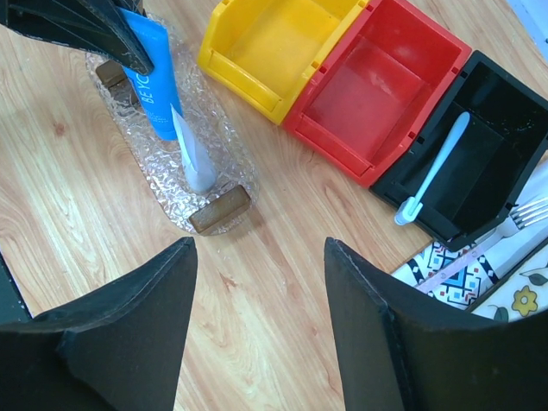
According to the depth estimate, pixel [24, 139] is 41cm from the camera.
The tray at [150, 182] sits 42cm from the camera.
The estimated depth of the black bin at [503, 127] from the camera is 46cm.
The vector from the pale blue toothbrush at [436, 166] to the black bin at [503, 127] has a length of 12cm.
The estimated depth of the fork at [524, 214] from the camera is 46cm.
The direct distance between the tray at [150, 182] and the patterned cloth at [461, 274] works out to 38cm.
